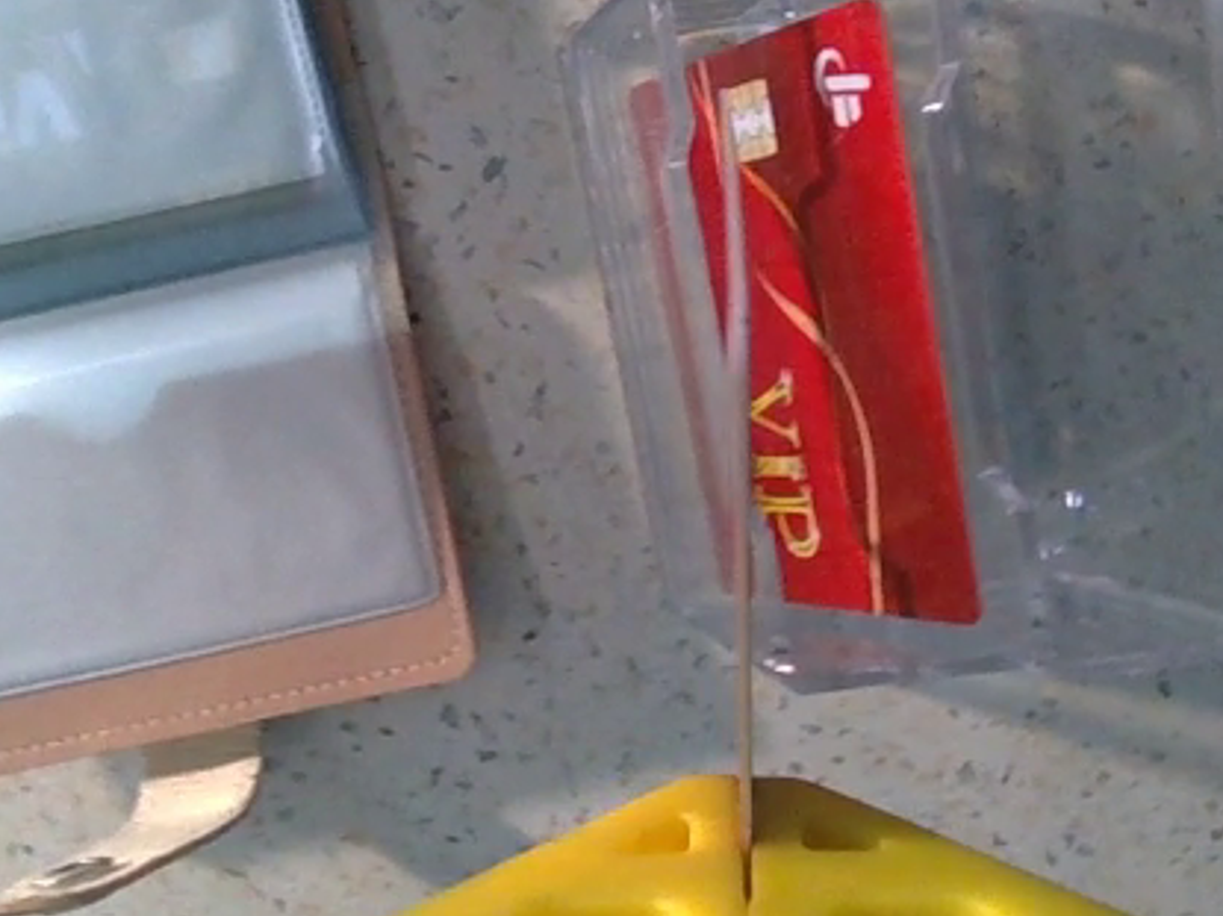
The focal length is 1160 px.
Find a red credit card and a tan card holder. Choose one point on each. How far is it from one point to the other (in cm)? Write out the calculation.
Red credit card: pixel (850, 413), depth ~ 16.2 cm
Tan card holder: pixel (75, 487), depth ~ 18.7 cm
Gap across the image ~ 12.5 cm
Depth gap = 18.7 - 16.2 = 2.5 cm
Distance = sqrt(gap across the image**2 + depth gap**2) = sqrt(12.5**2 + 2.5**2) = 12.7 cm
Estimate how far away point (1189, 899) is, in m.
0.22
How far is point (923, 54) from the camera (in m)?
0.19
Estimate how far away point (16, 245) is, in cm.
18.2
